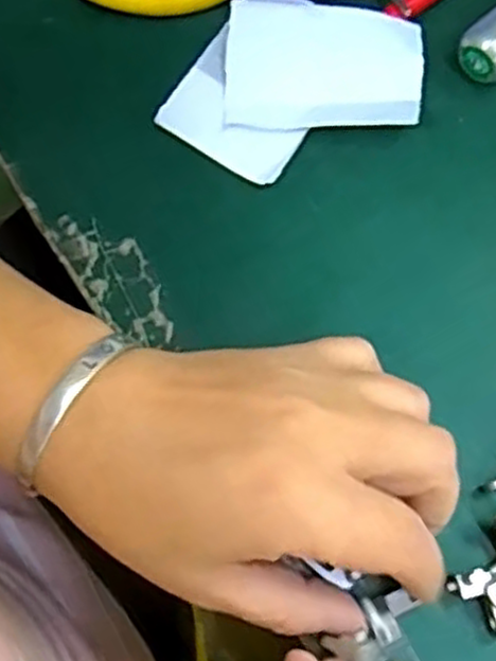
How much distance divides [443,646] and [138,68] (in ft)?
0.779

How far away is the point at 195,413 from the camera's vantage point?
0.222 metres

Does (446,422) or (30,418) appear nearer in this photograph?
(30,418)

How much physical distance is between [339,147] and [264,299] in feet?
0.217

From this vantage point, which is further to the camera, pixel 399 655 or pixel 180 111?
pixel 180 111

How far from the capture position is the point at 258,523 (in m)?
0.206

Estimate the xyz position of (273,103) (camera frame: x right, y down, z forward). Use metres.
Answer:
(0.010, -0.087, 0.301)

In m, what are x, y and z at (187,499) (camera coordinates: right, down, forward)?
(-0.016, 0.045, 0.210)

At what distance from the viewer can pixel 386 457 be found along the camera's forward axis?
0.220m

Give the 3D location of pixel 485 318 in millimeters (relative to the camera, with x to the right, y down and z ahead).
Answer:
(87, -4, 283)

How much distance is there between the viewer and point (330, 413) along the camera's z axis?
0.221 m

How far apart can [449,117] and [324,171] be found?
5.4 centimetres

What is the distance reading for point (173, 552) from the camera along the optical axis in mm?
218

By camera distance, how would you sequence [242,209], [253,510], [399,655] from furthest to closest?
1. [242,209]
2. [399,655]
3. [253,510]

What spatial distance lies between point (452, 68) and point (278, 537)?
197 mm

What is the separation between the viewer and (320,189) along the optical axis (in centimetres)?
29.4

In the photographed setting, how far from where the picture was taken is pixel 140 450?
216 millimetres

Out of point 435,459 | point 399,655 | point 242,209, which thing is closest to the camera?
point 435,459

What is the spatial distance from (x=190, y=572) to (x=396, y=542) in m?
0.059

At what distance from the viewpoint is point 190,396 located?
0.226 m

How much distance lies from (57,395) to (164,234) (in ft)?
0.297

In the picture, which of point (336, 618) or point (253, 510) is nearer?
point (253, 510)

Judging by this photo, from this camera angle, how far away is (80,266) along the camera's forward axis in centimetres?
29.3
